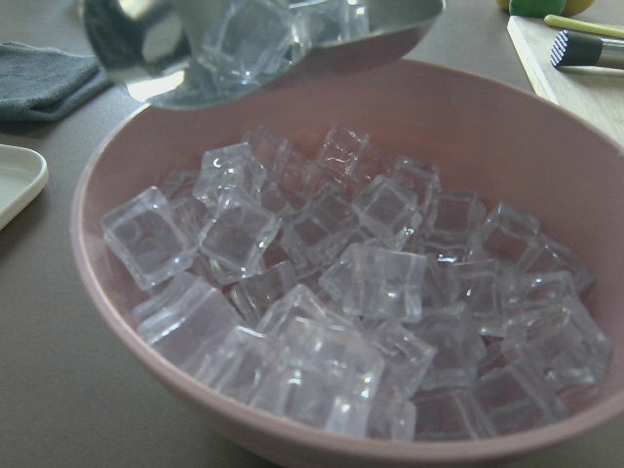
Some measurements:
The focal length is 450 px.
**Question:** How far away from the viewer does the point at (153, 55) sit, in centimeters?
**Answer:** 16.3 cm

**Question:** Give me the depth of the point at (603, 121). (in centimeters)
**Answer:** 36.0 cm

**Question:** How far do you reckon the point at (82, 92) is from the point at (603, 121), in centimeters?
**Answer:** 42.9 cm

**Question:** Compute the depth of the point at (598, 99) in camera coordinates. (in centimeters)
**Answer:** 38.7 cm

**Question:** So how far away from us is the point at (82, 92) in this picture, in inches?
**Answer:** 15.1 in

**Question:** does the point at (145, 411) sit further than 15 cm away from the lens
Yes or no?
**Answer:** yes

